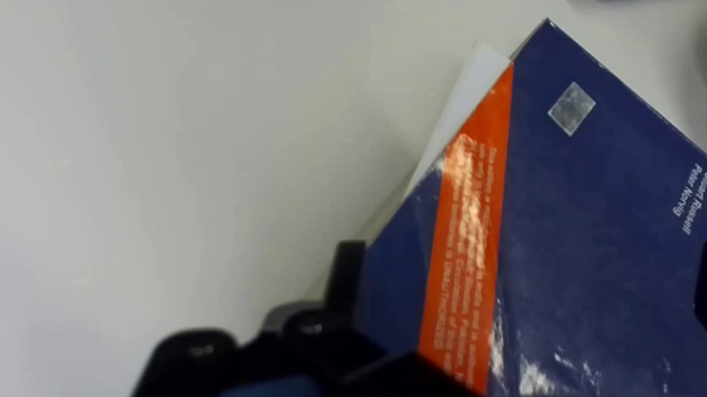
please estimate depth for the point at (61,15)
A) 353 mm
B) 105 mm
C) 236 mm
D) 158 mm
C
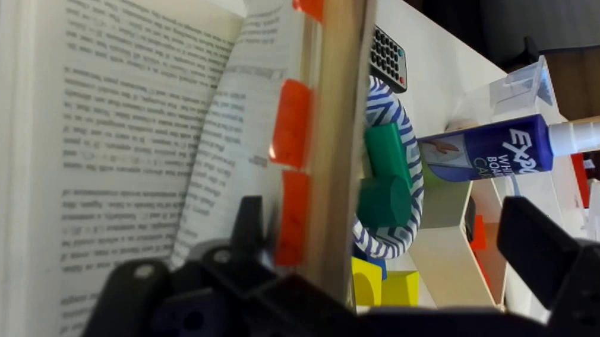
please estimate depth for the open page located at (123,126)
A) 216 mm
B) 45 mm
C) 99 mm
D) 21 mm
A
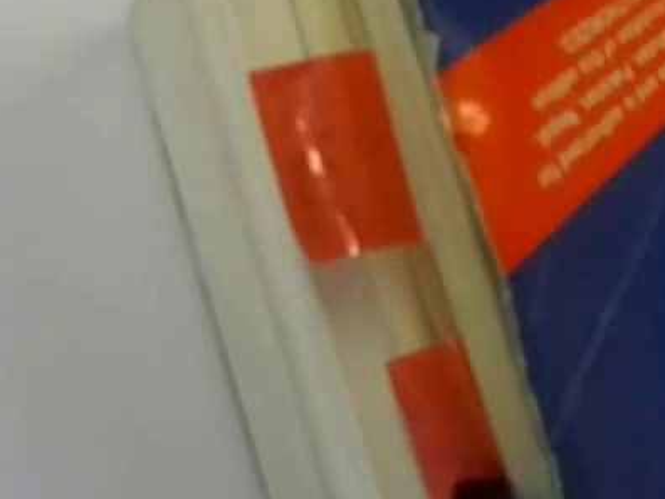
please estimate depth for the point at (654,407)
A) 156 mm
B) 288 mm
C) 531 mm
A
